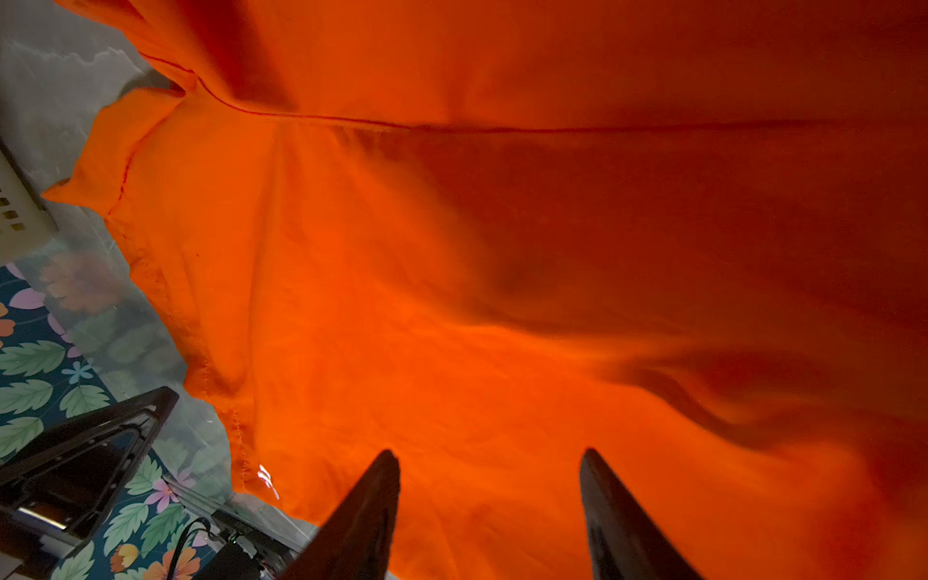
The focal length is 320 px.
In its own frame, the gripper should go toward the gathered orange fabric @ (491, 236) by 0 cm to the right and 5 cm up.
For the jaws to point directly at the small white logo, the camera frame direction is down.
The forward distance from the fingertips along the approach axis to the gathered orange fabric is 4 cm.
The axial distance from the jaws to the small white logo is 13 cm.
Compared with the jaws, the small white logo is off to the left.
